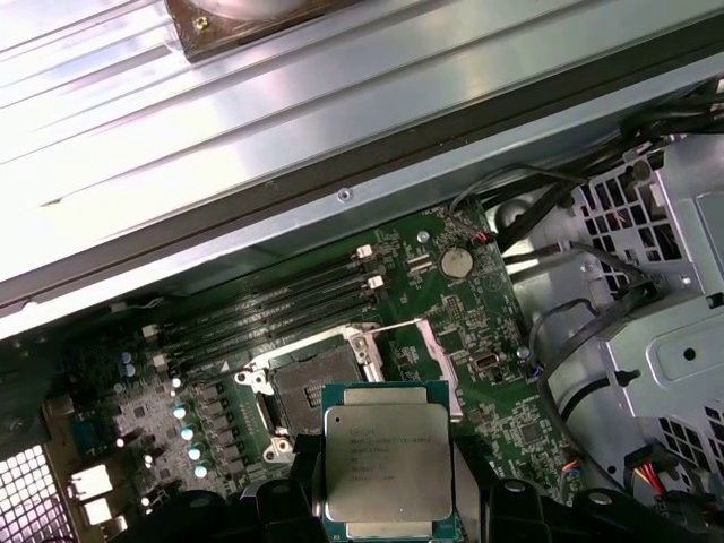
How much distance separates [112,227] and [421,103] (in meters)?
0.234

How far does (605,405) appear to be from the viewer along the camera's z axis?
0.985 feet

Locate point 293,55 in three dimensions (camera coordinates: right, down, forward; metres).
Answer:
(-0.048, -0.156, 0.312)

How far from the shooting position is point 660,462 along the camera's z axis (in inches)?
10.07

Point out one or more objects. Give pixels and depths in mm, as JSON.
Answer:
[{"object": "cpu", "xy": [386, 457], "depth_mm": 148}]

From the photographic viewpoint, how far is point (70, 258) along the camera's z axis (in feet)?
0.504

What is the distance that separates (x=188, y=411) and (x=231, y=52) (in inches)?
9.85

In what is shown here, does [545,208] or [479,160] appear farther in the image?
[545,208]

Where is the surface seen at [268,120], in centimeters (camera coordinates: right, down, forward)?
(-6.5, -11.0, 31.2)

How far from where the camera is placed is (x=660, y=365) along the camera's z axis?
8.35 inches

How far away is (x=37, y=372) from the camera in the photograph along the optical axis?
247mm

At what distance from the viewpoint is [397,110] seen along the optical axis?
309 mm

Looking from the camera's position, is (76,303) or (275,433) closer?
(76,303)

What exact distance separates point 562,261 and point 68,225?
349 mm

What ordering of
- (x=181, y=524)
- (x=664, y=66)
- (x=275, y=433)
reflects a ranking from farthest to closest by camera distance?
(x=275, y=433) → (x=664, y=66) → (x=181, y=524)

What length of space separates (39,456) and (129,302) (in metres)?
0.105

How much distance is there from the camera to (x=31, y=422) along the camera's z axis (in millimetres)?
254

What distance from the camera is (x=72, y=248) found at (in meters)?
0.314
